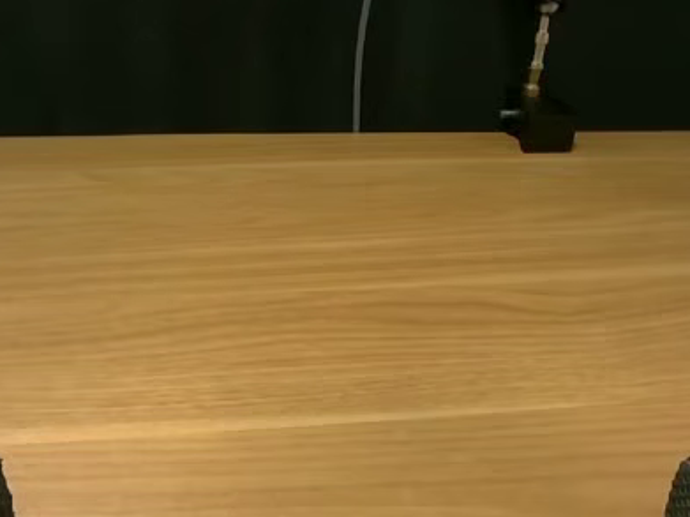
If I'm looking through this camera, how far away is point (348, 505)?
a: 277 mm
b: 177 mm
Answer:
a
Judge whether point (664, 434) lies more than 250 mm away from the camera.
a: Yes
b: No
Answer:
a
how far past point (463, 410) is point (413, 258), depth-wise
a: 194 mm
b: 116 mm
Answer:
b
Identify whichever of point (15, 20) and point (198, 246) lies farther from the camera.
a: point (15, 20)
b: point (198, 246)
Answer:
a
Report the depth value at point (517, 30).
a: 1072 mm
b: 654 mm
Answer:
b
